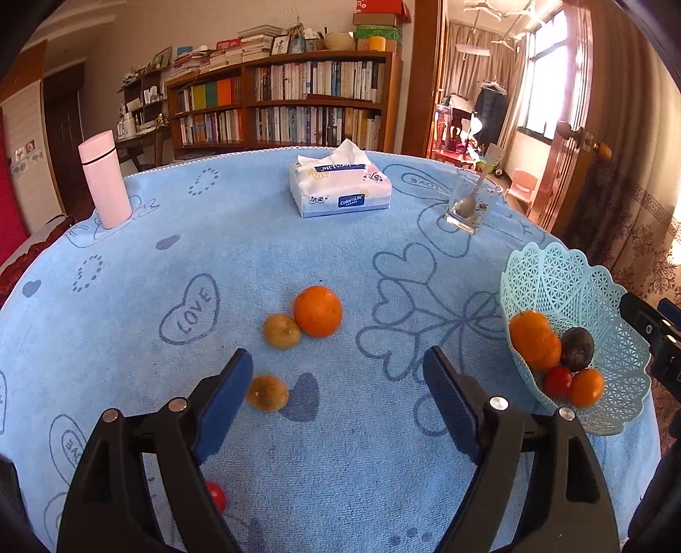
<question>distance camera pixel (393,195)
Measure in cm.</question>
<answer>~39.4cm.</answer>
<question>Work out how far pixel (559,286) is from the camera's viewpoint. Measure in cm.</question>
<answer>~22.4cm.</answer>
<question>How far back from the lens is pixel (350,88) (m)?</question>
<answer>~1.004m.</answer>
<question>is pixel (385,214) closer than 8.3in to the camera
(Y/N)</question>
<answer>N.</answer>
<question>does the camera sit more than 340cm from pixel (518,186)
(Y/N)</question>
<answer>N.</answer>
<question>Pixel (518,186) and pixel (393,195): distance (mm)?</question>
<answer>~2768mm.</answer>
